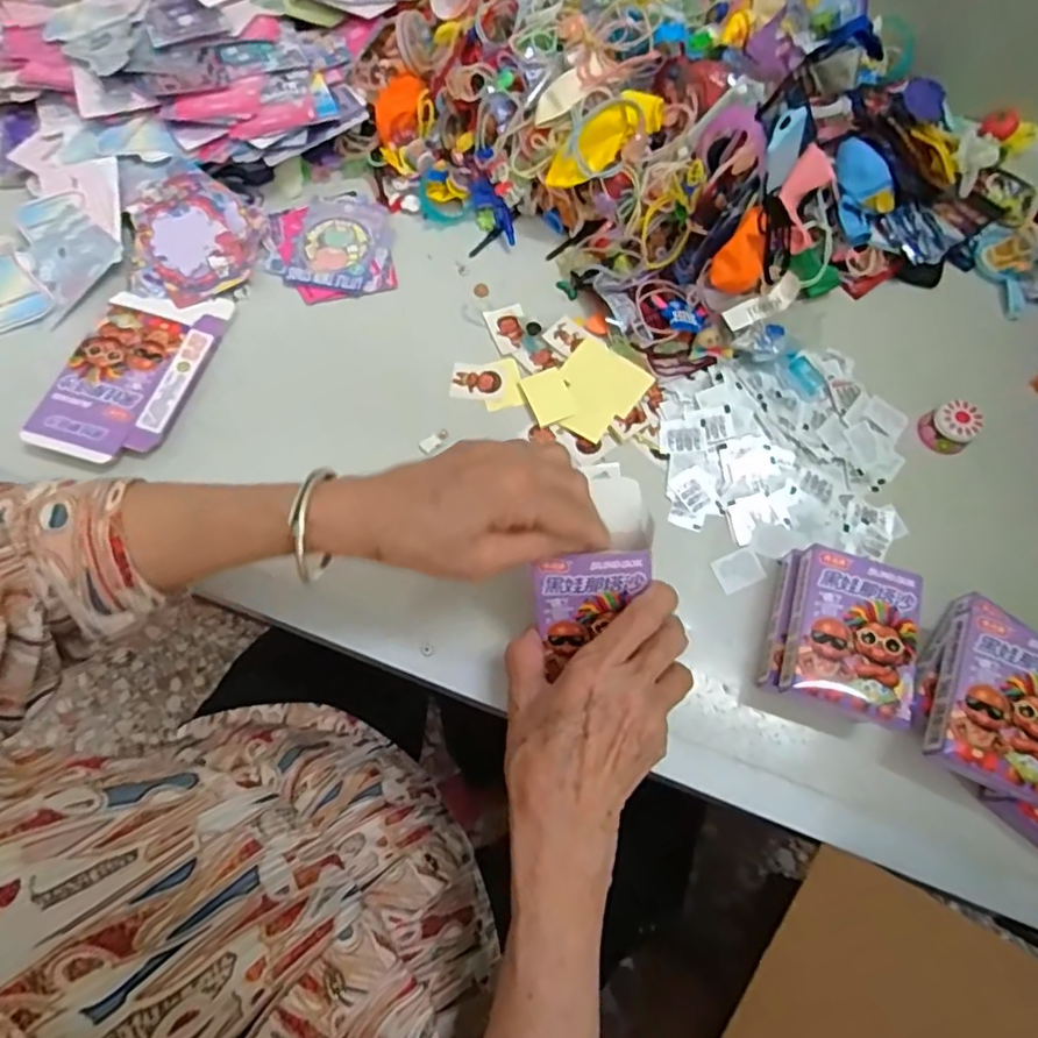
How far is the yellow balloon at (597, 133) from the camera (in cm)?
46.6
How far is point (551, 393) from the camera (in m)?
0.468
